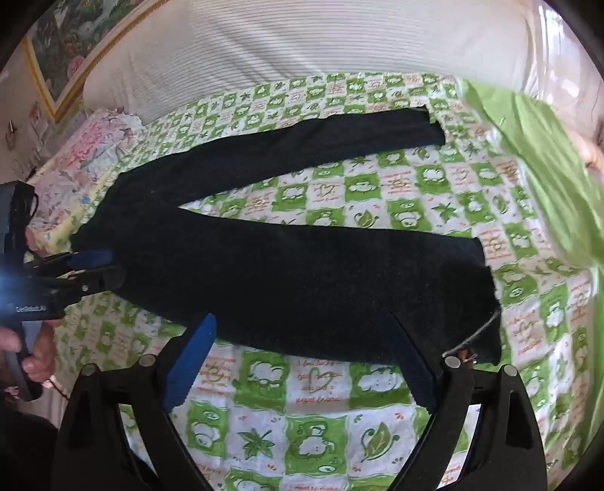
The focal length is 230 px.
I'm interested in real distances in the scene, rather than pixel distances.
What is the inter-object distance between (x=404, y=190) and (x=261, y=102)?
1.163ft

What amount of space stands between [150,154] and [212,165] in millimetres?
230

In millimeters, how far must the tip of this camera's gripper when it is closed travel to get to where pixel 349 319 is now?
51

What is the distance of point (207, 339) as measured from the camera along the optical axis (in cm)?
9.2

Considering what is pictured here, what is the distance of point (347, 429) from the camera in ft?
0.405

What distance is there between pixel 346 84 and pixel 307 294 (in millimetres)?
437

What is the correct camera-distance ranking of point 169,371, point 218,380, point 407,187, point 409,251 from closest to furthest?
1. point 169,371
2. point 218,380
3. point 409,251
4. point 407,187

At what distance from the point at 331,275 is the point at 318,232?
1.74 inches

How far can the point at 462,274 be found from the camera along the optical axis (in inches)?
6.34

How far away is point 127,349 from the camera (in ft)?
0.555

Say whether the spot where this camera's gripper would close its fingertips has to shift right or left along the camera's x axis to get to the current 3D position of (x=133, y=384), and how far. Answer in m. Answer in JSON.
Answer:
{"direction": "left", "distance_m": 0.055}

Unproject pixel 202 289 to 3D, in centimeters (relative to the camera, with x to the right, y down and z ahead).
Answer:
(-9.0, 3.7, 19.9)

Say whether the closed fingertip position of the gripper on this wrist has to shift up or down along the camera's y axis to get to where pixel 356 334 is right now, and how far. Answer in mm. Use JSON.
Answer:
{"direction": "down", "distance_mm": 25}

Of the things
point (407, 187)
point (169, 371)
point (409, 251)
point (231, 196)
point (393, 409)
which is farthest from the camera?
point (231, 196)

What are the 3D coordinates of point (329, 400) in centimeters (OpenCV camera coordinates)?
(2.1, 10.8, 13.9)

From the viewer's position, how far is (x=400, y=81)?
1.194 feet

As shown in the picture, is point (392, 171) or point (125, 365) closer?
point (125, 365)

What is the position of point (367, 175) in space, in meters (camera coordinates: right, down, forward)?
(0.079, -0.085, 0.254)

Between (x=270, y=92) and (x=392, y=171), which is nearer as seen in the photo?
(x=392, y=171)

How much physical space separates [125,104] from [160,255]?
2.011 ft

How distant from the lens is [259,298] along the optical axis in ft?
0.606

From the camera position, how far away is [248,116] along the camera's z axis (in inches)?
15.81

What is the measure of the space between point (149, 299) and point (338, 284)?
0.625 feet

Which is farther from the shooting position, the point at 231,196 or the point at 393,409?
the point at 231,196

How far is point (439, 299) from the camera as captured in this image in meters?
0.155

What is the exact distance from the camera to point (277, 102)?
1.310 ft

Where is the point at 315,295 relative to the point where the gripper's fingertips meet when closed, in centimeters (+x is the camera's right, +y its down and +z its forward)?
(1.0, 0.0, 5.0)
